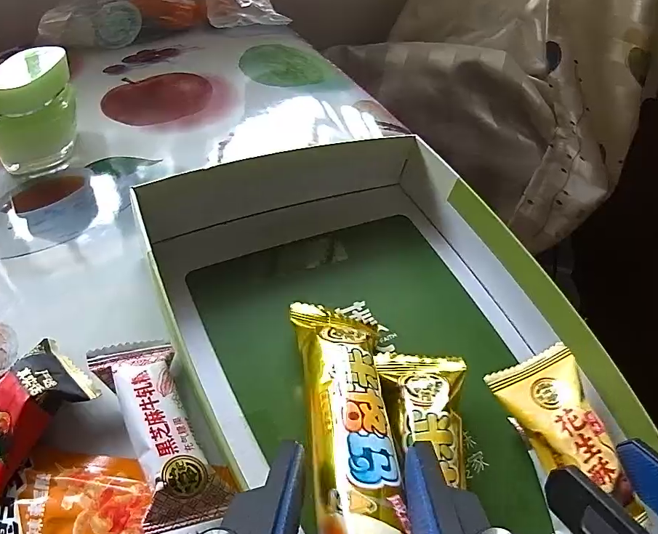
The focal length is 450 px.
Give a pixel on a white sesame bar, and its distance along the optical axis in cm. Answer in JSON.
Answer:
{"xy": [155, 436], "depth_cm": 12.4}

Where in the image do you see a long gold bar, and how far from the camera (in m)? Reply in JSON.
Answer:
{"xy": [362, 458], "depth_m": 0.120}

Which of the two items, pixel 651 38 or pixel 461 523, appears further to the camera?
pixel 651 38

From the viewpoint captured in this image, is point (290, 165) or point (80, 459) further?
point (290, 165)

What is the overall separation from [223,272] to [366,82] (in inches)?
17.93

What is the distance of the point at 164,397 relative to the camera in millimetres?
135

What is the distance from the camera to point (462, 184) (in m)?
0.211

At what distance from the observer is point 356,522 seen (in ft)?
0.343

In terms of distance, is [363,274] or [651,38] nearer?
[363,274]

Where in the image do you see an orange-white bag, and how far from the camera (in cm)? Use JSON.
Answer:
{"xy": [49, 516], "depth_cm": 10.8}

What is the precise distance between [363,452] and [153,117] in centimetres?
25.3

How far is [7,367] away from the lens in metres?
0.147

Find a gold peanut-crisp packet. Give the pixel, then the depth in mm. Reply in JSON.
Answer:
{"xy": [562, 414], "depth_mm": 138}

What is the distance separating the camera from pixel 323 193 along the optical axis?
22.8 cm

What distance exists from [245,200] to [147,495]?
0.134m

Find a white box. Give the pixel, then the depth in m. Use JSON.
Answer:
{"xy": [282, 181], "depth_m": 0.210}

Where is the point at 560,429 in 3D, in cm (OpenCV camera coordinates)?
(8.2, 5.5, 13.5)

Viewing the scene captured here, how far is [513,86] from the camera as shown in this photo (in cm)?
50.2

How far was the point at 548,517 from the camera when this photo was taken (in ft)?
0.461

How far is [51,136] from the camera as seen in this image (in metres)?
0.216

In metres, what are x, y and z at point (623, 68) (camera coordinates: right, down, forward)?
(0.357, -0.268, 0.433)

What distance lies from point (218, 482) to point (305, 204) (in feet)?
0.470
